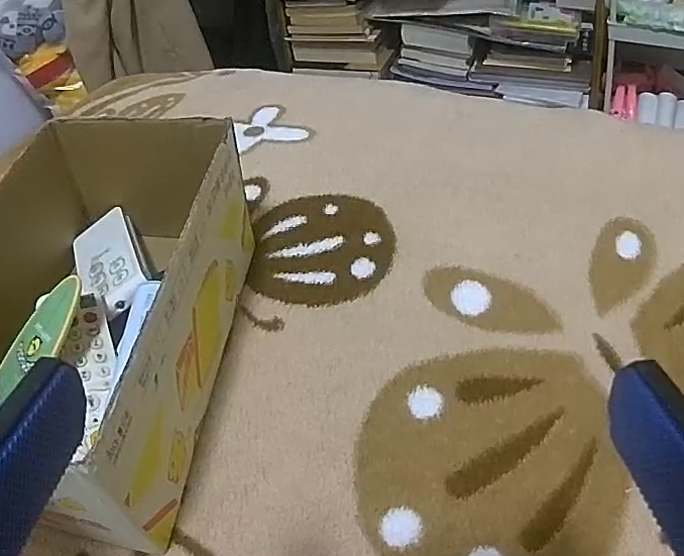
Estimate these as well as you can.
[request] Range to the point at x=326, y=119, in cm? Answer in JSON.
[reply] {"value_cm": 58}
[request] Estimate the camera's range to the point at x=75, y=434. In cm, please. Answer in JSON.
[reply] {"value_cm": 10}
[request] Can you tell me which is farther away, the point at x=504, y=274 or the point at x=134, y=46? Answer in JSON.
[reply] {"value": "point at x=134, y=46"}
